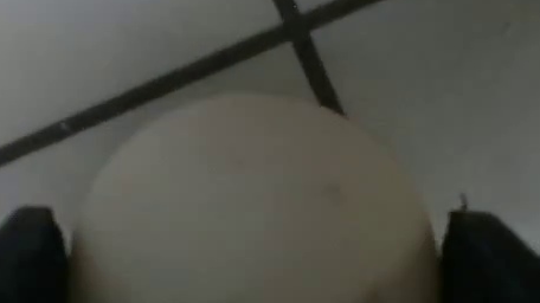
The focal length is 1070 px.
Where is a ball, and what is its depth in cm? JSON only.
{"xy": [255, 265], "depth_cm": 10.2}
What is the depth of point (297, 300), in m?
0.101
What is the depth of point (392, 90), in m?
0.139
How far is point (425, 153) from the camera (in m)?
0.138
